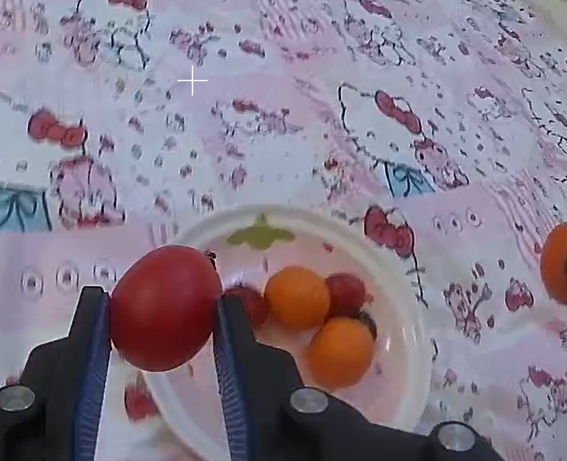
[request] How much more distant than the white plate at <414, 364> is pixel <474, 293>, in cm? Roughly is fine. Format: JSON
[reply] {"value_cm": 7}
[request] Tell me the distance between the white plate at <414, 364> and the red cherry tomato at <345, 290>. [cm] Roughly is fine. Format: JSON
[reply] {"value_cm": 7}
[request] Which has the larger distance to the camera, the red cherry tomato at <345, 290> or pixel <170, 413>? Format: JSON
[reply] {"value": "red cherry tomato at <345, 290>"}
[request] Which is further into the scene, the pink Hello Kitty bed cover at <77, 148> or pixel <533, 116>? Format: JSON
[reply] {"value": "pixel <533, 116>"}
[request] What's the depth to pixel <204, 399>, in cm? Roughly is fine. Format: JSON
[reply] {"value_cm": 27}
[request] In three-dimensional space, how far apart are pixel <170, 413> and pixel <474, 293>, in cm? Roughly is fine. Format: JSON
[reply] {"value_cm": 27}
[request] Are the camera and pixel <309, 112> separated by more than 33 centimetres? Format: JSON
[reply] {"value": true}
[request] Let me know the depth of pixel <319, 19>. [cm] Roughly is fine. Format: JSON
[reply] {"value_cm": 53}
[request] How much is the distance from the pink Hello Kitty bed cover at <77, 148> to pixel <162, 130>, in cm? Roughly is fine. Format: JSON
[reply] {"value_cm": 7}
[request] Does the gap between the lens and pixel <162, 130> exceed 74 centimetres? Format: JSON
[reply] {"value": false}
